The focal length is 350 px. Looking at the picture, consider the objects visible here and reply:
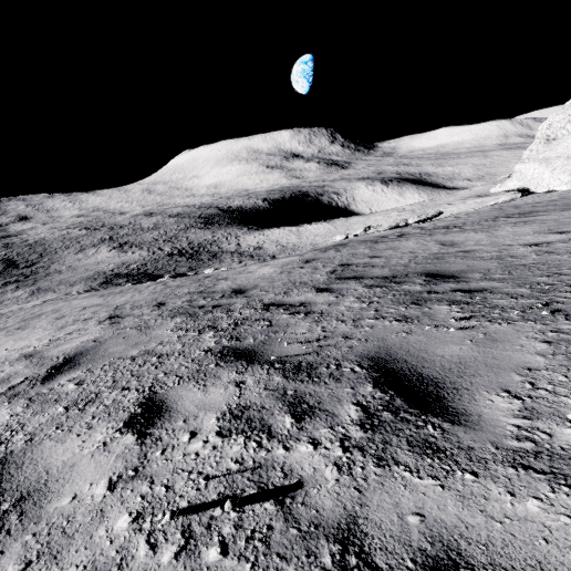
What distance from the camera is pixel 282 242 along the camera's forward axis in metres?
55.4

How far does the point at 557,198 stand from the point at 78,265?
6063 centimetres

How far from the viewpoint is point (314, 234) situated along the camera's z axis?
5589 cm

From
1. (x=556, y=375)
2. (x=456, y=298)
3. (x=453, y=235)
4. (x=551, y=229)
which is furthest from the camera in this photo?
(x=453, y=235)

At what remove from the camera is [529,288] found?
14.4ft

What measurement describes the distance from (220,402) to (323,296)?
3421 millimetres

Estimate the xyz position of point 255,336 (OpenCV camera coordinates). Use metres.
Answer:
(-0.37, 0.62, 4.20)

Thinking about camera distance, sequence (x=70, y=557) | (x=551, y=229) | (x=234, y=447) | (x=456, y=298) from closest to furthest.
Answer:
1. (x=70, y=557)
2. (x=234, y=447)
3. (x=456, y=298)
4. (x=551, y=229)

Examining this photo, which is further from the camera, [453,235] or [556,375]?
[453,235]

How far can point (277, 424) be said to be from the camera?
2.25 m

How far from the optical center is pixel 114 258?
58.2m

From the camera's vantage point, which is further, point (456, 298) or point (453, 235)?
point (453, 235)

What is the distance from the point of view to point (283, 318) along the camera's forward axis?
485 cm

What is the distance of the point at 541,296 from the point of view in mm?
3990

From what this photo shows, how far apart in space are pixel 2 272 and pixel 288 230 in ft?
154

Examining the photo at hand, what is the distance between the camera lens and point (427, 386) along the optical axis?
238cm

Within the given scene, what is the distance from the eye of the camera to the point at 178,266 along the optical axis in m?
47.0

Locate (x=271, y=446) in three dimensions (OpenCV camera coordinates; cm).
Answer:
(-8, 94, 203)

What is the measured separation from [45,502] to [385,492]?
1819 millimetres

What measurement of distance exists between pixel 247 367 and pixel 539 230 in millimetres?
8857

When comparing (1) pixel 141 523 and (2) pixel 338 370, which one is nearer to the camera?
(1) pixel 141 523

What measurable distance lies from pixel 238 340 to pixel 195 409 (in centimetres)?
158

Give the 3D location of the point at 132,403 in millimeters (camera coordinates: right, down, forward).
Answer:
(-1307, 1007, 2948)
